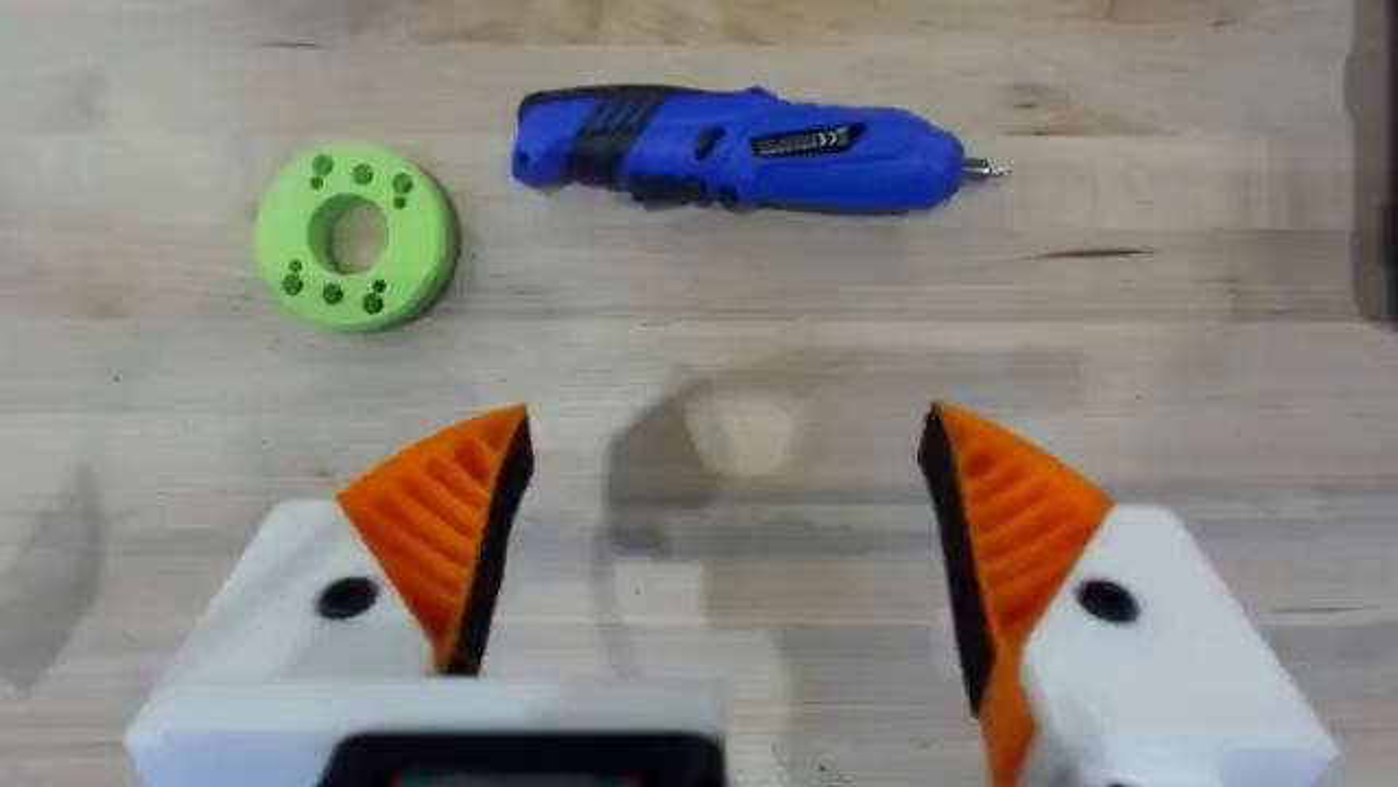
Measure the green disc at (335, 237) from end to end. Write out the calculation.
Actual span ≈ 9.2 cm
Opposite edges: (256, 237), (455, 237)
Span in pixels = 455 − 256 = 199 px
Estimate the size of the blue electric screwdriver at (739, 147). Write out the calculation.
Actual span ≈ 20.0 cm
Opposite edges: (516, 142), (964, 154)
Span in pixels = √((964 − 516)² + (154 − 142)²) = 448 px
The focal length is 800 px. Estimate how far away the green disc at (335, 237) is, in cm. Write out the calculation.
Depth = focal length × actual span / span in pixels = 800 × 9.2 / 199 = 37.0 cm
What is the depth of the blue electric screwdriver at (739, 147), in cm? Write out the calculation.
Depth = focal length × actual span / span in pixels = 800 × 20.0 / 448 = 35.7 cm
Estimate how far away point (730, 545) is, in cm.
38.6
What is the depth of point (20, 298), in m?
0.392
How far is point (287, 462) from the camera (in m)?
0.389
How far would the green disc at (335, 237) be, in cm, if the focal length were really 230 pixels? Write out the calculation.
Depth = focal length × actual span / span in pixels = 230 × 9.2 / 199 = 10.6 cm
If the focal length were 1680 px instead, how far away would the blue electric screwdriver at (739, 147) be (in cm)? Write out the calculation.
Depth = focal length × actual span / span in pixels = 1680 × 20.0 / 448 = 75.0 cm
